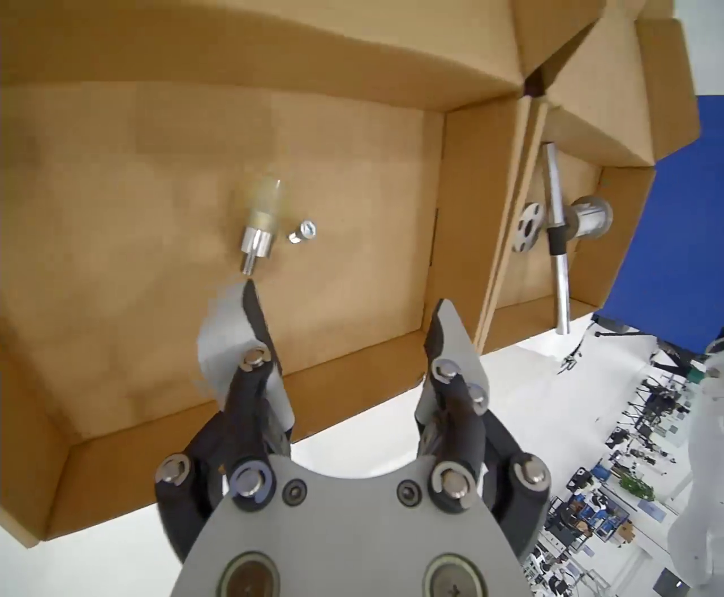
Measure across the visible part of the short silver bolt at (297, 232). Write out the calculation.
Actual size ~ 2.0 cm
Opposite edges: (288, 235), (315, 227)
Size in the image = sqrt((315 - 288)**2 + (235 - 227)**2) = 28 px
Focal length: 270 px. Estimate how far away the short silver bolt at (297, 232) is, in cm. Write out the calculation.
Depth = focal length * actual size / size in the image = 270 * 2.0 / 28 = 19.3 cm
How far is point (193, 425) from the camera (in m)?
0.185
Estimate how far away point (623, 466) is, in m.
4.805
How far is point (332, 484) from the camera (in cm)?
6.0
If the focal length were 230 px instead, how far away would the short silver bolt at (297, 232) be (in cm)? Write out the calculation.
Depth = focal length * actual size / size in the image = 230 * 2.0 / 28 = 16.4 cm
